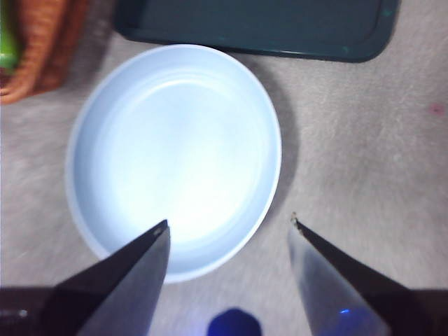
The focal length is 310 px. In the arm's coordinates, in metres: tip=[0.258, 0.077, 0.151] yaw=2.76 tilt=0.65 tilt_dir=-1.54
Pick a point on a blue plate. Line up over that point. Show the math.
Blue plate: at (139, 91)
Spot straight below the gripper: (280, 240)
Offset right in the image ≈ -0.136 m
Offset up in the image ≈ 0.144 m
Image right, in the arm's axes = (cos(yaw), sin(yaw)) = (cos(2.76), sin(2.76)) = (-0.928, 0.372)
Image up, in the arm's axes = (-sin(yaw), cos(yaw)) = (-0.372, -0.928)
Move = offset right * image right + offset up * image up = -0.136 * (-0.928, 0.372) + 0.144 * (-0.372, -0.928) = (0.073, -0.184) m
Goal = tip + move = (0.258, 0.077) + (0.073, -0.184) = (0.331, -0.107) m
Length of the move = sqrt(0.073^2 + (-0.184)^2) = 0.198 m
Lined up before the move (within 0.02 m)? 0.198 >= 0.02, so no
